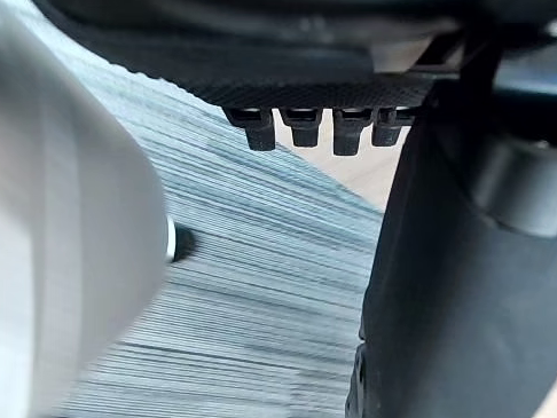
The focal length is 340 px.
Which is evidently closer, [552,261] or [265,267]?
[552,261]

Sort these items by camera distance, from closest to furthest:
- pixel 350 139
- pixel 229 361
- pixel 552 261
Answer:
1. pixel 552 261
2. pixel 350 139
3. pixel 229 361

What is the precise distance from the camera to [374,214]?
67.9 cm

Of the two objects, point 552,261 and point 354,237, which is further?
point 354,237

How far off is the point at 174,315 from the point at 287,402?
241 millimetres

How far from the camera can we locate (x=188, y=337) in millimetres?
556

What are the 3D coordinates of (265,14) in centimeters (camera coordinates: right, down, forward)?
(-0.2, -2.6, 4.6)

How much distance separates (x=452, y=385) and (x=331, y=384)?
63.7cm

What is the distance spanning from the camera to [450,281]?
46mm

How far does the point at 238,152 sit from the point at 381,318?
0.569 m

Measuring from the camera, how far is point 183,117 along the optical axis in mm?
589

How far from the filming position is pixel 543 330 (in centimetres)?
4.3

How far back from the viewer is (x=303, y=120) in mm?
105

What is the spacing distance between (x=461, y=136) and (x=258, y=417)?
0.638 meters

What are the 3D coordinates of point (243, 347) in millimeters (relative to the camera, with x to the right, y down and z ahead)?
(-55, 227, 578)

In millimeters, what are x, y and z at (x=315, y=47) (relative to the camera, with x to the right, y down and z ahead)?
(6, -24, 49)

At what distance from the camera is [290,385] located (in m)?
0.594

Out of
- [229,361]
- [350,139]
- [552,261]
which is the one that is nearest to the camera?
[552,261]

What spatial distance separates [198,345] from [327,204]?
1.059ft

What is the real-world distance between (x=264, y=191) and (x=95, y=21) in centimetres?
56.6

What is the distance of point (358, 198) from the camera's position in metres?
0.672

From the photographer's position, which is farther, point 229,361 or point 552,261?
point 229,361

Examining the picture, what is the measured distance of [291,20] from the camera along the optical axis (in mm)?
46
